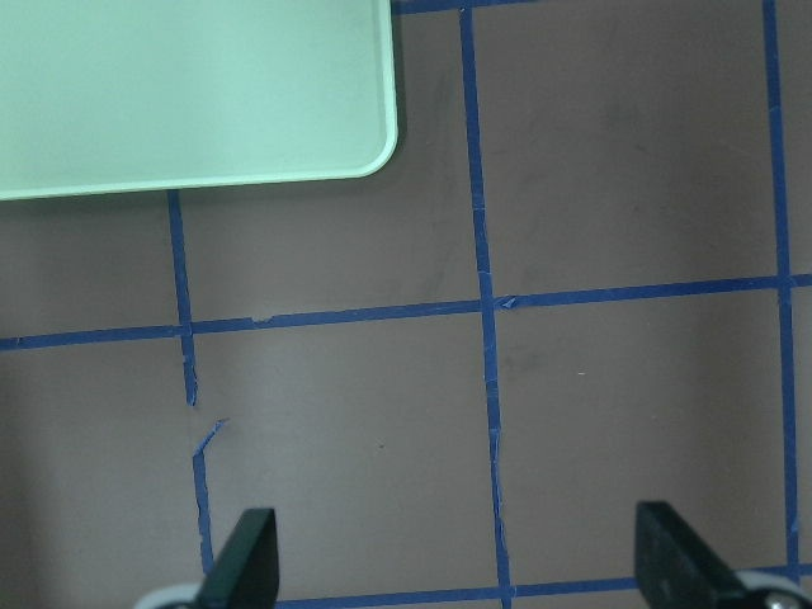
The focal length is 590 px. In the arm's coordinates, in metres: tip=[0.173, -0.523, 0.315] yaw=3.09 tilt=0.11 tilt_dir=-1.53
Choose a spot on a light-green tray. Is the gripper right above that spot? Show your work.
Light-green tray: at (128, 94)
Going straight down, the gripper lands at: (431, 380)
Offset right in the image ≈ -0.233 m
Offset up in the image ≈ 0.233 m
Image right, in the arm's axes = (cos(yaw), sin(yaw)) = (cos(3.09), sin(3.09)) = (-0.999, 0.052)
Image up, in the arm's axes = (-sin(yaw), cos(yaw)) = (-0.052, -0.999)
Move = offset right × image right + offset up × image up = -0.233 × (-0.999, 0.052) + 0.233 × (-0.052, -0.999) = (0.221, -0.245) m
Target = tip + move = (0.173, -0.523) + (0.221, -0.245) = (0.394, -0.768) m
Distance to move = √(0.221² + (-0.245)²) = 0.330 m
Lined up (within 0.02 m)? 0.330 ≥ 0.02, so no
